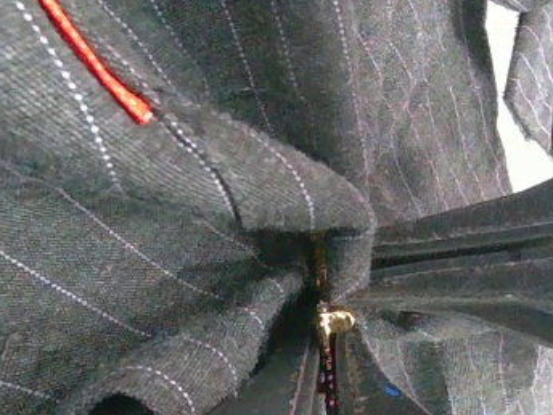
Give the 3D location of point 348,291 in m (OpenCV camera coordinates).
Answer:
(0.015, 0.018, 0.130)

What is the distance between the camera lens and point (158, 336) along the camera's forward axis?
10.8 cm

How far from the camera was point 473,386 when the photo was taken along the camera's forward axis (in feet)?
0.623

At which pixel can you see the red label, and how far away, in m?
(68,26), 0.074 m

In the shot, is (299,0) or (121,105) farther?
(299,0)

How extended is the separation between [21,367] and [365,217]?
0.212 ft

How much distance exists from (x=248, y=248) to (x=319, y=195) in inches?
0.92

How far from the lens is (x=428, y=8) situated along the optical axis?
0.167 meters

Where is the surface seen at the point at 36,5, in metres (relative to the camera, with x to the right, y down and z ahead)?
(-0.025, -0.021, 0.071)

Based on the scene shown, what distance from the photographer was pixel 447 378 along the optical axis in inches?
7.29

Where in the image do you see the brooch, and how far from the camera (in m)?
(333, 325), 0.127 m

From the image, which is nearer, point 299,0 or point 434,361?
point 299,0

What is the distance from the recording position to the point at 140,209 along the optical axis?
0.345 feet

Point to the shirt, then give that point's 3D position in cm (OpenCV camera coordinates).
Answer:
(74, 254), at (-3.0, 0.7, 9.7)

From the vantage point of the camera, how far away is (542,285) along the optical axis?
0.108 meters

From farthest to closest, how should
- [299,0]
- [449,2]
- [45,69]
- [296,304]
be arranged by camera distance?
[449,2]
[296,304]
[299,0]
[45,69]

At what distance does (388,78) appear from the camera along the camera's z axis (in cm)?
15.6

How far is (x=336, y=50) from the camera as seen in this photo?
113 mm

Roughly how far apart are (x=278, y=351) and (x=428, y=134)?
97 mm

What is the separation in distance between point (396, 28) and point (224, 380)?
9.6 cm
